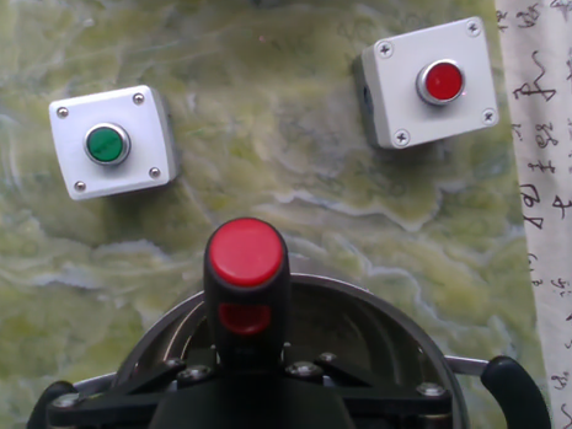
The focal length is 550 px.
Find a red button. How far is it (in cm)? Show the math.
Location: (440, 76)
Opposite edges: (421, 92), (461, 72)
Size in the image = √((461 − 421)² + (92 − 72)²) = 45 px
Actual size ≈ 2.8 cm
Depth = focal length × actual size ÷ size in the image = 550 × 2.8 ÷ 45 = 34.2 cm
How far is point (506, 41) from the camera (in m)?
0.45
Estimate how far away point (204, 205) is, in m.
0.46
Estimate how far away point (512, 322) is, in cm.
48.3
